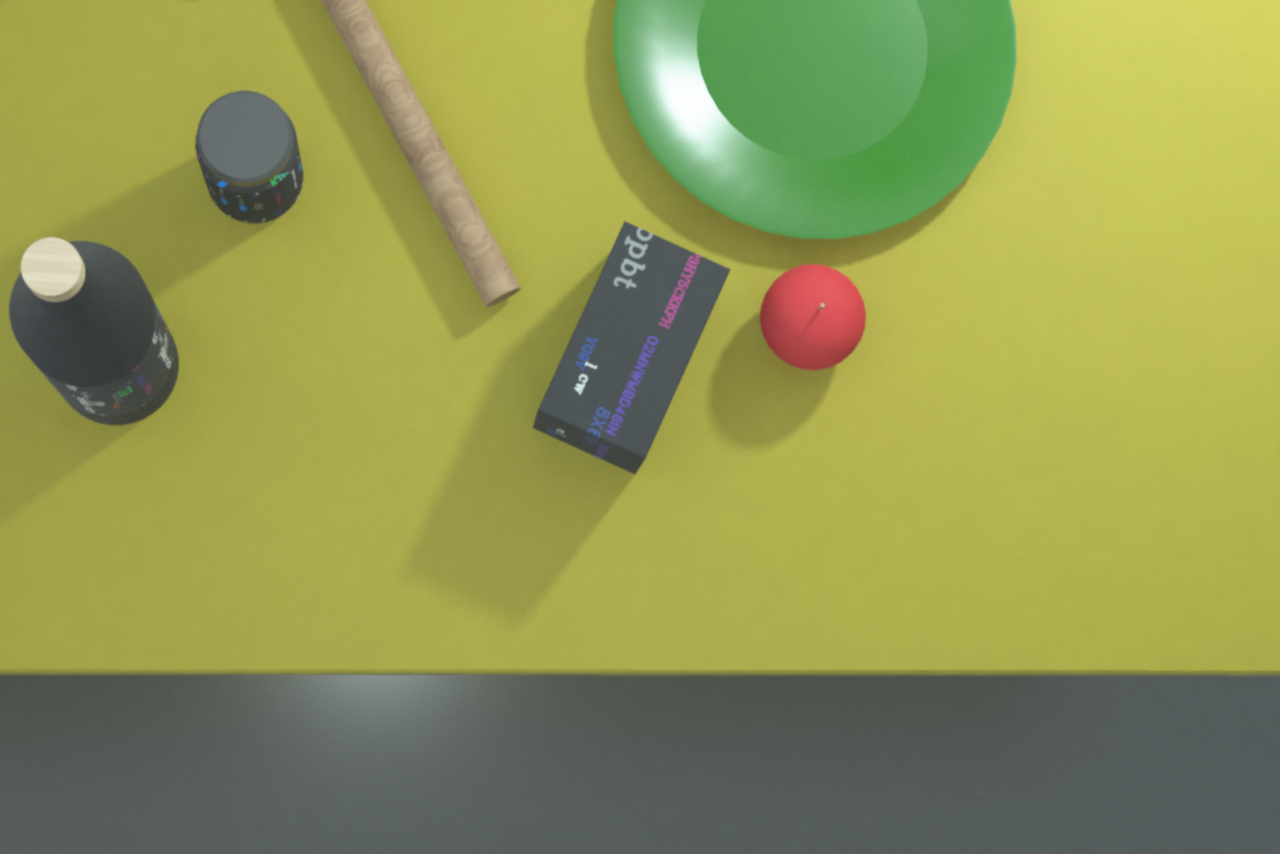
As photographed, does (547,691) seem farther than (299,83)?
Yes

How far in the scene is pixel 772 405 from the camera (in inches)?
66.31

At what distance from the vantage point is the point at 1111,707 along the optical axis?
2.409 m

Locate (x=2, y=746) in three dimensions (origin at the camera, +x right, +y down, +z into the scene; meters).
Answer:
(-0.552, 0.277, 2.325)

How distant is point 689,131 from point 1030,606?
0.367m

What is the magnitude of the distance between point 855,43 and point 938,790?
88.6cm

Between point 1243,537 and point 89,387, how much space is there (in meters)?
0.723

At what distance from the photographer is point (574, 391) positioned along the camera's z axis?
159.8 cm

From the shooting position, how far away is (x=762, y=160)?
5.576 feet

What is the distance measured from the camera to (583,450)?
5.468 ft

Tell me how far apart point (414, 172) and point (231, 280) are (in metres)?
0.132

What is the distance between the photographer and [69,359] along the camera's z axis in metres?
1.450

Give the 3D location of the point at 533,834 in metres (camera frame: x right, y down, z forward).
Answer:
(-0.093, 0.357, 2.351)

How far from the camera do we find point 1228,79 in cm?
174.0

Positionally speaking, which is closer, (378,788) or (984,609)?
(984,609)

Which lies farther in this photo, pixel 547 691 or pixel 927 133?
pixel 547 691

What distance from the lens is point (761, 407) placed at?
168.4cm
